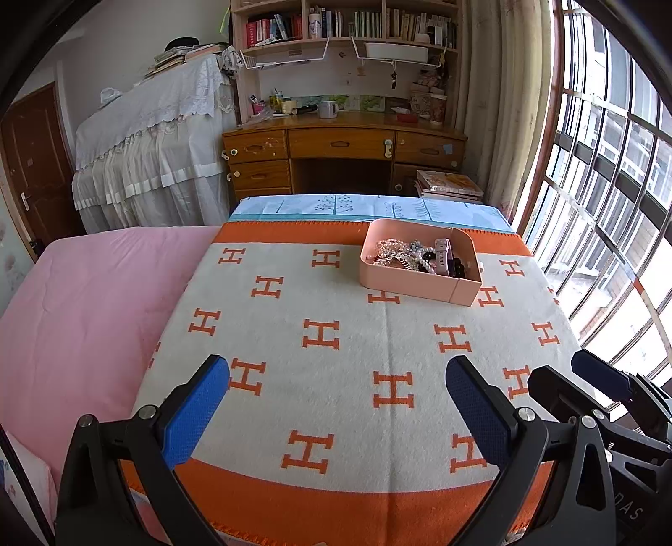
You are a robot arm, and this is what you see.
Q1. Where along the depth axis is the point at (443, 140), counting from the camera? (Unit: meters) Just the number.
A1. 0.96

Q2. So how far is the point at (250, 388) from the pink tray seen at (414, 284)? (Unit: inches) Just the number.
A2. 10

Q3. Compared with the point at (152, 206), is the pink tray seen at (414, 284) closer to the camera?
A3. yes

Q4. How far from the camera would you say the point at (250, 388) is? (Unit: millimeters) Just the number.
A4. 271

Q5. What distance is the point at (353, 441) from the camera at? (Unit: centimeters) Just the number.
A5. 23

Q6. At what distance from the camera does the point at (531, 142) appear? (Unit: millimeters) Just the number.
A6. 510

